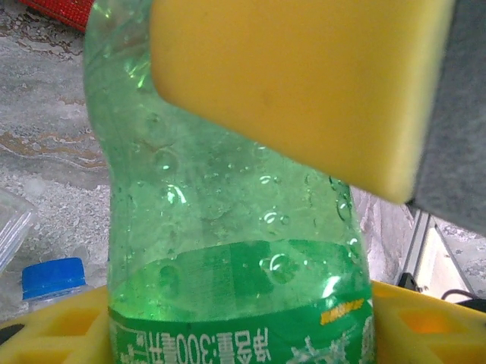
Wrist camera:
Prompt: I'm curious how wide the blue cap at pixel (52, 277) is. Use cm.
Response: 1.7

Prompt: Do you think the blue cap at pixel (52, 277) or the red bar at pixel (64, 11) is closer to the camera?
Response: blue cap

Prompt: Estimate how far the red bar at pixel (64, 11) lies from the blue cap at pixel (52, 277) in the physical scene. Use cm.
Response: 18.8

